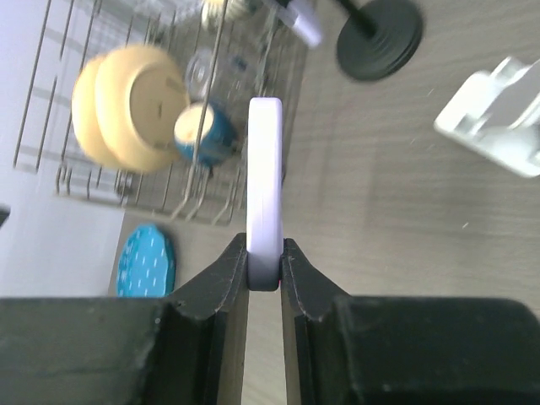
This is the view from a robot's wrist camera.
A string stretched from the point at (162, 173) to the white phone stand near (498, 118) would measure 61.5 centimeters.
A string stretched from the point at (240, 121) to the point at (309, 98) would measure 10.5 centimeters.
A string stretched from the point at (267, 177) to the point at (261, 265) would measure 3.1 centimeters.
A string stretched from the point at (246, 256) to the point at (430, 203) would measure 29.0 centimeters.
